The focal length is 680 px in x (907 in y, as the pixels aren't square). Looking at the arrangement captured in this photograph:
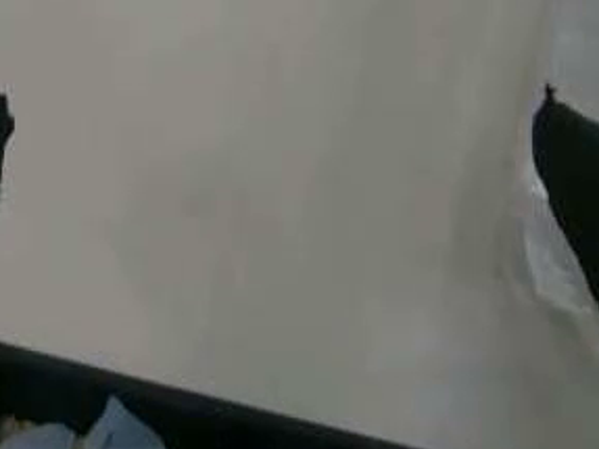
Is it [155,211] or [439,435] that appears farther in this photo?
[439,435]

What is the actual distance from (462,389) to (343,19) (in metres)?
0.223

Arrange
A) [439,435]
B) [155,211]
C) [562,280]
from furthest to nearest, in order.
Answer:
1. [439,435]
2. [155,211]
3. [562,280]

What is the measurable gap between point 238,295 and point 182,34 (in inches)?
5.76

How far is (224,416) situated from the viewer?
1.671 ft

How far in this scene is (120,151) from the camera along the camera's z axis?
0.430 metres

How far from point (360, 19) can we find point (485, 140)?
9.7cm

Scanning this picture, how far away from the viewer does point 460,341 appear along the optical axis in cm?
49.1

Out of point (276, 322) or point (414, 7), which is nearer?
point (414, 7)

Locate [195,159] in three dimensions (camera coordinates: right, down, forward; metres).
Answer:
(-0.067, -0.032, 0.433)

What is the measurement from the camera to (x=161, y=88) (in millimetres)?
413

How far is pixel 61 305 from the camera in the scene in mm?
478

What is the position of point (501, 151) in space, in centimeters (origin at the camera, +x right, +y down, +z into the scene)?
(12.3, -3.5, 43.3)

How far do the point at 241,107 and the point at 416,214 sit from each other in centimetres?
12.5

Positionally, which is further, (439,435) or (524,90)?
(439,435)

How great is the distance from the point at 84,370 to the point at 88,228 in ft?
0.301

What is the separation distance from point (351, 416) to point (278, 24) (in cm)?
23.1

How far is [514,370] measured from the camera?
50.0 centimetres

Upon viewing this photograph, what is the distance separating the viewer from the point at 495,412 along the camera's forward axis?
515 mm

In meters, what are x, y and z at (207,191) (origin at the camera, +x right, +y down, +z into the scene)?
(-0.060, -0.017, 0.443)

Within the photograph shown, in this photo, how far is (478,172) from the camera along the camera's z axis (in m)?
0.439

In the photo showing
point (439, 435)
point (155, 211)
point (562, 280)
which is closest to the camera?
point (562, 280)

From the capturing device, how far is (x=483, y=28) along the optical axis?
1.324ft
